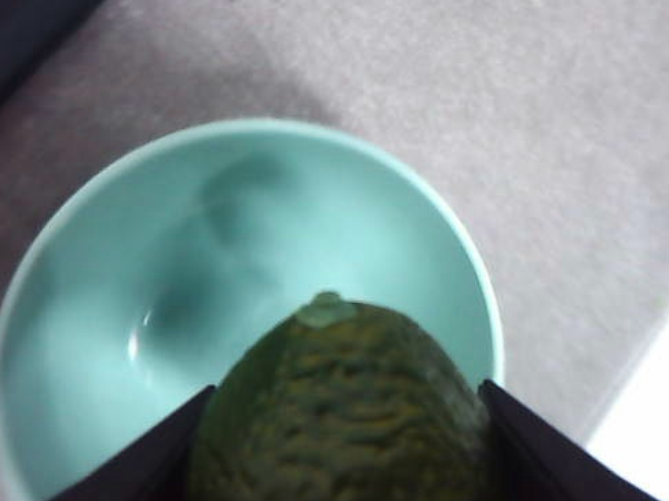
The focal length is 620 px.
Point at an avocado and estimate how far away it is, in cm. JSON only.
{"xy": [343, 460], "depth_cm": 8.5}
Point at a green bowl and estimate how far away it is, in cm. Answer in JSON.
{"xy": [208, 233], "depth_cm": 18.7}
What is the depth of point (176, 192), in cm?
16.6
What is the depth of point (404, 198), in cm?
16.0
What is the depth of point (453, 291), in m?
0.17
